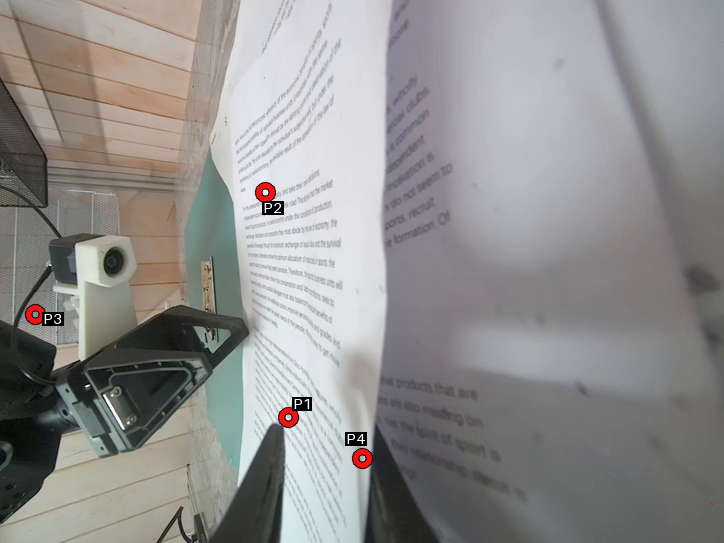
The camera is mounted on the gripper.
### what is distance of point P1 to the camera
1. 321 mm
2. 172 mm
2.

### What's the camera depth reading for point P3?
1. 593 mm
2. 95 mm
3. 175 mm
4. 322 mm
1.

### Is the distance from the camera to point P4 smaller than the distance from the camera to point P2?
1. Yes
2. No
1.

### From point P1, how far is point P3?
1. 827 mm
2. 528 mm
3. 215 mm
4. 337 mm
1.

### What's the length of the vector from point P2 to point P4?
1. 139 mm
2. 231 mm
1.

